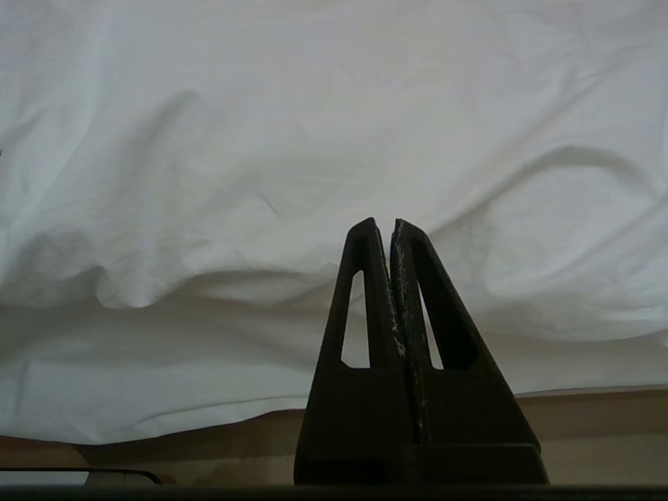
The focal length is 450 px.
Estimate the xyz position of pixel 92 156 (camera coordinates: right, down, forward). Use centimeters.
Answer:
(-13.3, -5.2, 25.4)

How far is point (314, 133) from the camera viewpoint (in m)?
0.26

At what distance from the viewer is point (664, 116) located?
27.2 cm

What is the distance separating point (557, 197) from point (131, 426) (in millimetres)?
423

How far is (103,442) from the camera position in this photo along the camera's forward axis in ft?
1.44

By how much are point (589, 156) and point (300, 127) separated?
6.66 inches

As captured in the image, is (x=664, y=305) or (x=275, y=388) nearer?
(x=664, y=305)

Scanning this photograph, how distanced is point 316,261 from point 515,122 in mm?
150

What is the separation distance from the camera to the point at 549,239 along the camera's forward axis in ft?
0.85

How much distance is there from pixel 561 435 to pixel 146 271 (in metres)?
0.76

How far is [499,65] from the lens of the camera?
0.29 meters

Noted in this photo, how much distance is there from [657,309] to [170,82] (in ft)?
1.01

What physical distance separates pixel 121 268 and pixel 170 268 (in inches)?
1.16

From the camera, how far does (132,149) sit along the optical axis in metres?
0.26

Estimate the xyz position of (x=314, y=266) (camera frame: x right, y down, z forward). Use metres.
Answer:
(-0.011, 0.009, 0.250)

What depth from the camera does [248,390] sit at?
0.45 metres

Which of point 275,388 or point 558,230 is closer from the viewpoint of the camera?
point 558,230

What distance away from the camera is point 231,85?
0.26 meters

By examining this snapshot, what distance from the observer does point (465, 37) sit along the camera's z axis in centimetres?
30.8

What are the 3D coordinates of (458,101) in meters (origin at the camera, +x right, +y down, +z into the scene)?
(0.077, -0.092, 0.277)

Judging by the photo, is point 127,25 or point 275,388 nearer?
point 127,25
